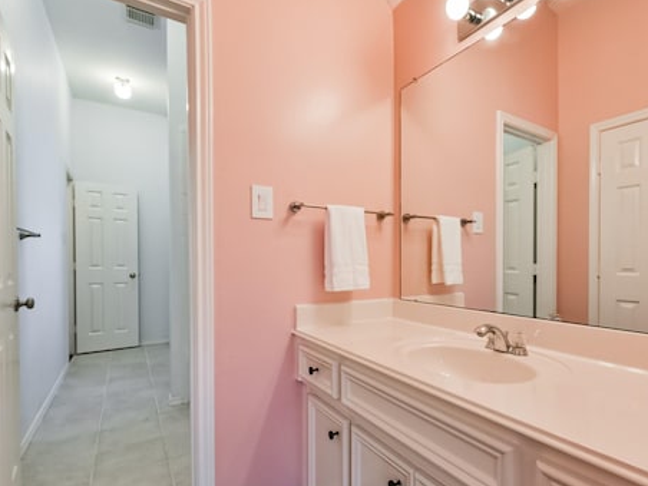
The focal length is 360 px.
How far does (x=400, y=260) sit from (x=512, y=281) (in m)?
0.58

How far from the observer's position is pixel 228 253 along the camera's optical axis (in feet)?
4.55

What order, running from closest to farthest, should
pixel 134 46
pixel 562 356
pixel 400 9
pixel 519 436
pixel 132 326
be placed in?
pixel 519 436
pixel 562 356
pixel 400 9
pixel 134 46
pixel 132 326

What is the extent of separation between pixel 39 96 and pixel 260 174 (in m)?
2.15

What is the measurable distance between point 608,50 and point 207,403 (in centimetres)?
172

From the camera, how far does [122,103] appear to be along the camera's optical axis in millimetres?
4627

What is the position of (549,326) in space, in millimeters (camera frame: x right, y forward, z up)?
(714, 1032, -262)

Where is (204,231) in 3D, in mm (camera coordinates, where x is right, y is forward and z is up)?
(-407, 1348, 37)

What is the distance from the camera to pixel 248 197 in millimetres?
1427

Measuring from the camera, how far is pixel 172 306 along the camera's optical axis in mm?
2724

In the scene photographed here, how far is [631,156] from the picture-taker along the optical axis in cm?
89

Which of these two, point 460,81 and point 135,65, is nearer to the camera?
point 460,81

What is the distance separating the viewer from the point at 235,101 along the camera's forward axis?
1.42 m

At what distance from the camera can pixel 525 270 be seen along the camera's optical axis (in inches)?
47.1

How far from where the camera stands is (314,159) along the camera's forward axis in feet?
5.12

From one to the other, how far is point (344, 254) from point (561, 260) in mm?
806

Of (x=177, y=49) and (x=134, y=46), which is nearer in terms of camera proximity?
(x=177, y=49)

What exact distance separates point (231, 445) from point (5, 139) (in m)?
1.41

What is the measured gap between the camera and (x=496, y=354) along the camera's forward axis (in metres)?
1.04

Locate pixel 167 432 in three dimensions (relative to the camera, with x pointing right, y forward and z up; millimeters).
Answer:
(-907, 2248, -1128)

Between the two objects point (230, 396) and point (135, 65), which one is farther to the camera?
point (135, 65)

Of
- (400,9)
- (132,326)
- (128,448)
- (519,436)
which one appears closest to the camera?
(519,436)

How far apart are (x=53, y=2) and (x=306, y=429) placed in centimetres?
341
